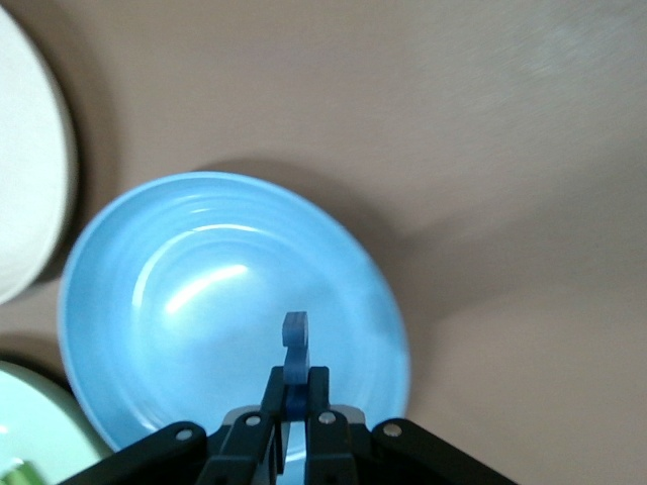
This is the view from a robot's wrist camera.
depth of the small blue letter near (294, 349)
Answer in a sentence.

It's roughly 15 cm from the lens.

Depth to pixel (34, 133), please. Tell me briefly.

22 cm, roughly.

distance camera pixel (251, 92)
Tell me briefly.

Looks like 20 cm.

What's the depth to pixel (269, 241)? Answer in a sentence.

The camera is 20 cm from pixel (269, 241).

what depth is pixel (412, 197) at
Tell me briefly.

Roughly 19 cm.

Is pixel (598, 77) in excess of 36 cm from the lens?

No.

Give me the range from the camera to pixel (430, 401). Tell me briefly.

Around 22 cm.

